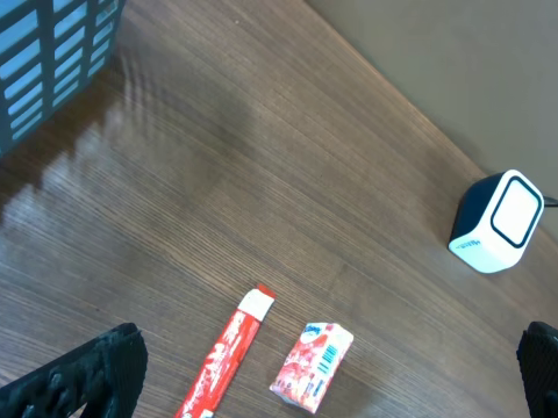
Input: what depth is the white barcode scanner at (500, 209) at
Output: It's roughly 49.1 cm from the lens.
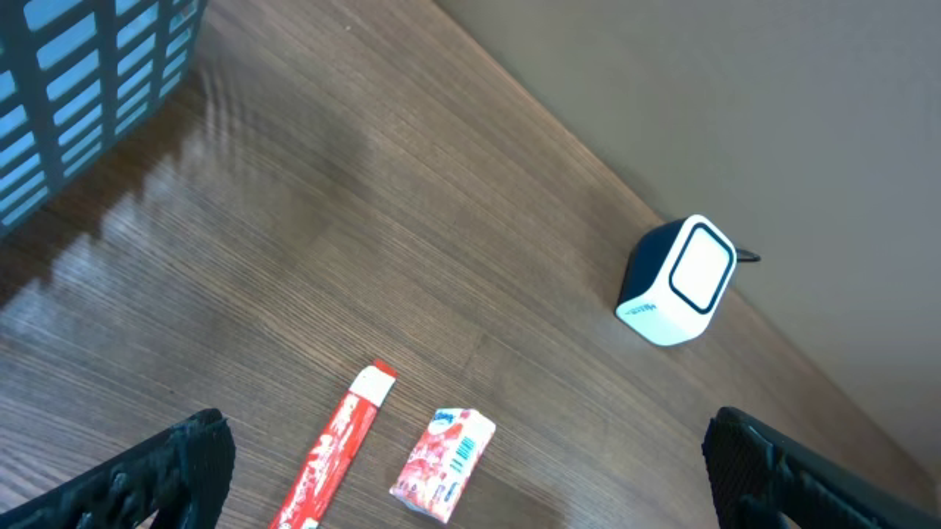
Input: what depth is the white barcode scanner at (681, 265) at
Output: It's roughly 49.1 cm from the lens.
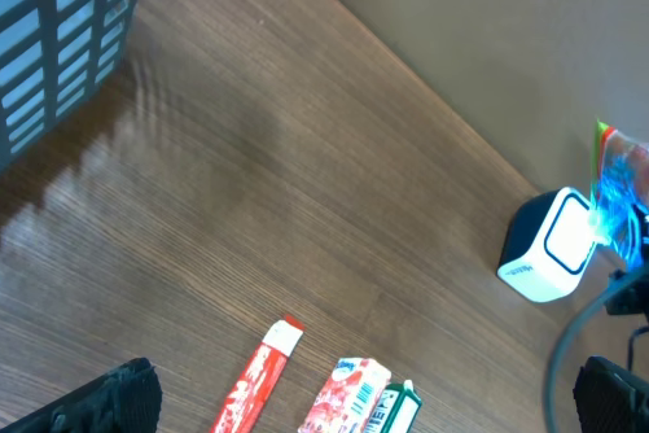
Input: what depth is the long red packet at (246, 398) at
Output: It's roughly 32.8 cm from the lens.
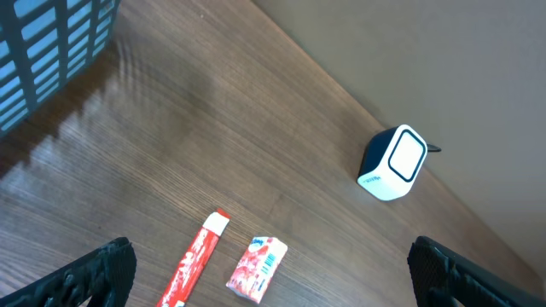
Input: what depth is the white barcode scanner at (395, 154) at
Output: It's roughly 49.1 cm from the lens.
